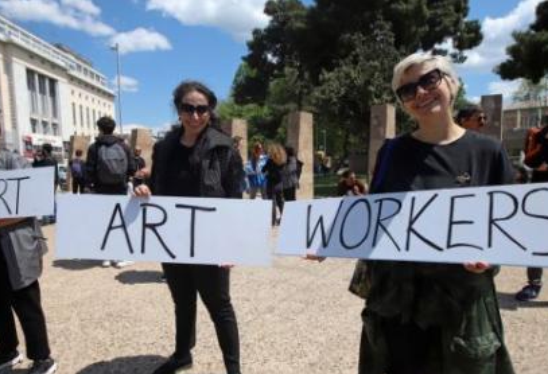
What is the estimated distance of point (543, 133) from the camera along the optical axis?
4.23 meters

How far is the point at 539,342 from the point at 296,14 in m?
23.6

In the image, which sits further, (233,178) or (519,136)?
(519,136)

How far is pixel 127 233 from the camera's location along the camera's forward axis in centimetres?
231

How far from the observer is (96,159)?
523cm

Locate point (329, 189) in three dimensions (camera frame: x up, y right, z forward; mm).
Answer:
(-127, 2624, 19412)

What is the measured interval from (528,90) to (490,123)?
134 ft

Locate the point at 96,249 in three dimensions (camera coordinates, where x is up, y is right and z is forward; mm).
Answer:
(-372, -1055, 2313)

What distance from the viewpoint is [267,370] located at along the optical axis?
9.75 feet

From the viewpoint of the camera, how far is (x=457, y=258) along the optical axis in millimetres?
1588

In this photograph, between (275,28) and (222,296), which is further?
(275,28)

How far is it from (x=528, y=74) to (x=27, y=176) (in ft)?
77.7

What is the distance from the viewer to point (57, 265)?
627 cm

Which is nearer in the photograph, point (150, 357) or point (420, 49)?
point (150, 357)

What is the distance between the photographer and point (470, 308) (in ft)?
5.30

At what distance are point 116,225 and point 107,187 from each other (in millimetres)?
3305

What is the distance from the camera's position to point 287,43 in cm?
2674

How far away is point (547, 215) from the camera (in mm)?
1543

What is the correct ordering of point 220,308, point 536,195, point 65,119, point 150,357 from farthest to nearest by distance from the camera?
point 65,119
point 150,357
point 220,308
point 536,195

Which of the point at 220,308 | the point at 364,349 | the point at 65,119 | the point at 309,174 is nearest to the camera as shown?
the point at 364,349

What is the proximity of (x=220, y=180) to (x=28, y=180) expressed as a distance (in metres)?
1.23

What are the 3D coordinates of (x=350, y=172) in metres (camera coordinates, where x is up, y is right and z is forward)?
(0.11, 0.62, 3.31)

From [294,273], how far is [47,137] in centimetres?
7612
